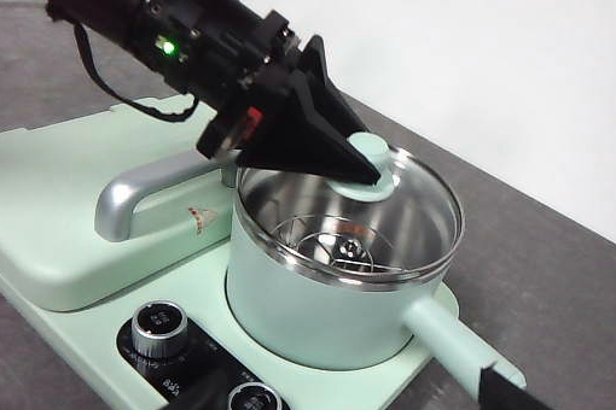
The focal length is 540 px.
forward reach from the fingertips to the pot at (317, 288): 7.6 inches
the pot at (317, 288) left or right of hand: Left
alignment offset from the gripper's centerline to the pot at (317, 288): Left by 0.9 inches, then down by 2.5 inches
